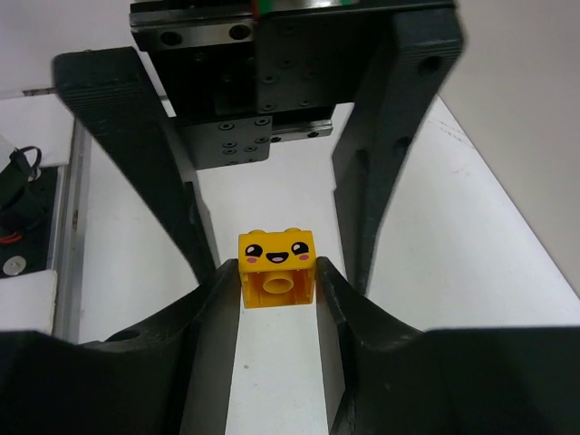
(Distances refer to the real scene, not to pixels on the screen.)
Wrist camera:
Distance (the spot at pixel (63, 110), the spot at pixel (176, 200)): 0.710m
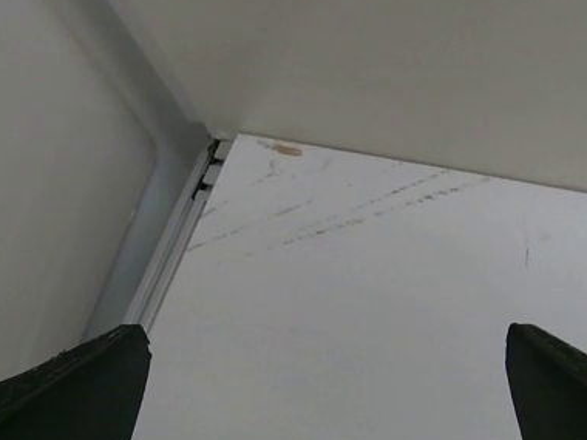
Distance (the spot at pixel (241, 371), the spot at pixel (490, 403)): 0.197m
